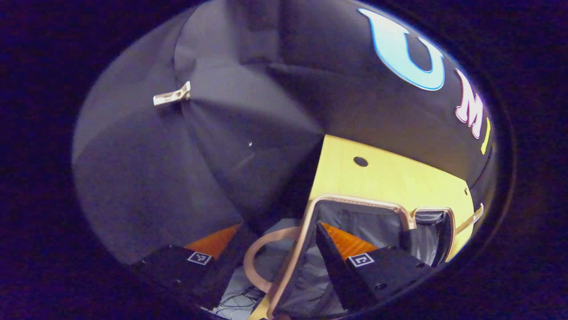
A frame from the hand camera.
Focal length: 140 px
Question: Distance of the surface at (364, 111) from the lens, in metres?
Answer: 0.376

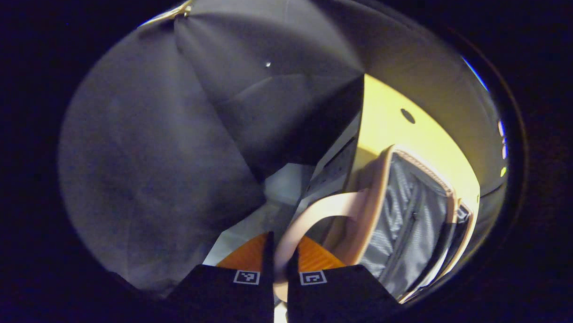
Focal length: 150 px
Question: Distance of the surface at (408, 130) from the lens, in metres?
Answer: 0.290

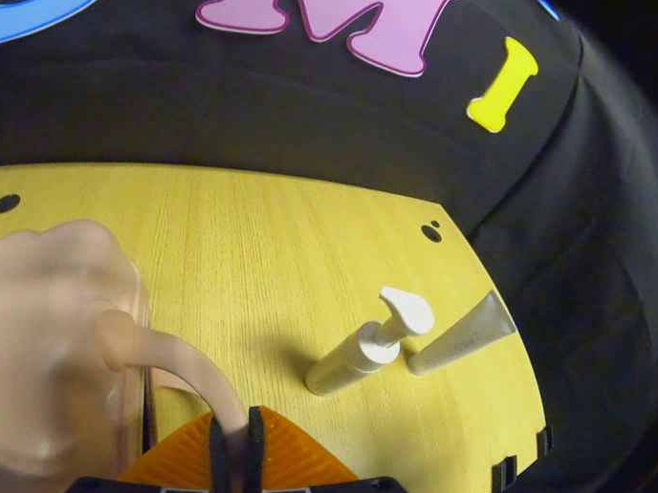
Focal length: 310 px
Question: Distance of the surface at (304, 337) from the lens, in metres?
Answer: 0.379

